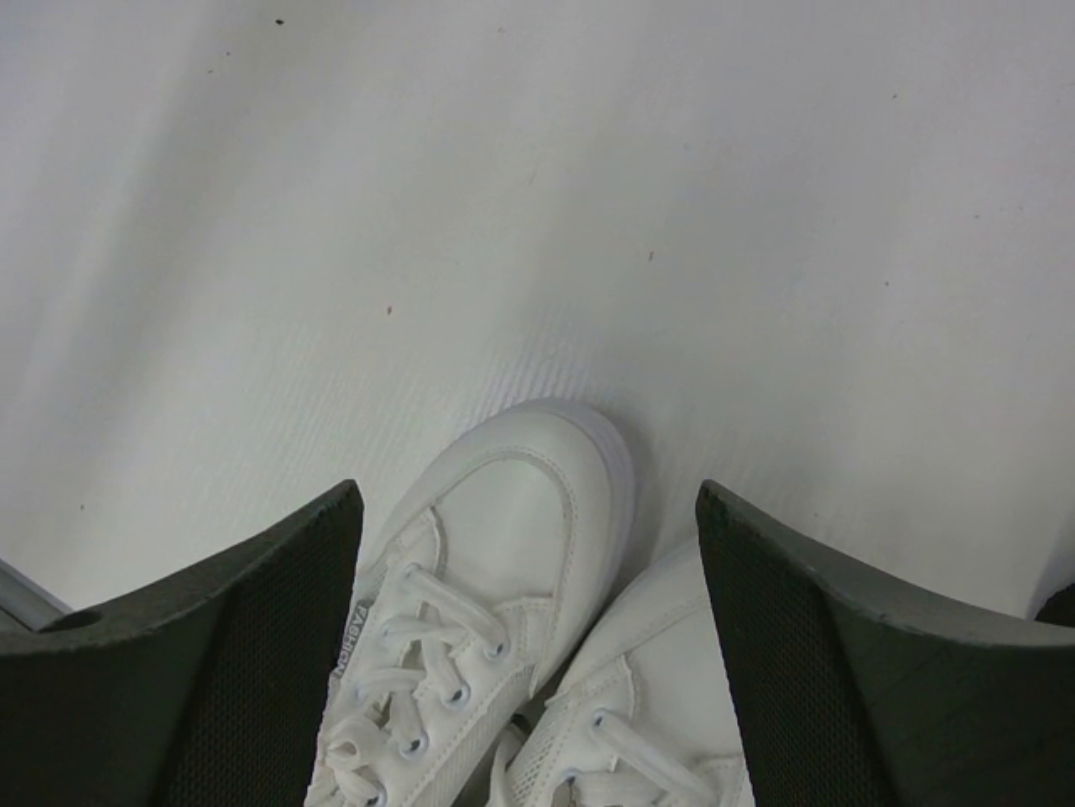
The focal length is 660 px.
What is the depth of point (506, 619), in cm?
21.3
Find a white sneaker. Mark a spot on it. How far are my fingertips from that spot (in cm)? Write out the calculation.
Where the fingertips would meet: at (525, 497), depth ≈ 14.9 cm
White sneaker: at (487, 575), depth ≈ 21.9 cm
Forward = object depth - fingertip depth = 21.9 - 14.9 = 7.0 cm
Right of the fingertips ≈ -1.4 cm
Down from the fingertips ≈ 3.6 cm
Straight-line distance = √(forward² + right² + down²) = √(7.0² + (-1.4)² + 3.6²) = 8.0 cm
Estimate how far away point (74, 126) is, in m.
0.371
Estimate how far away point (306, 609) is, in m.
0.112
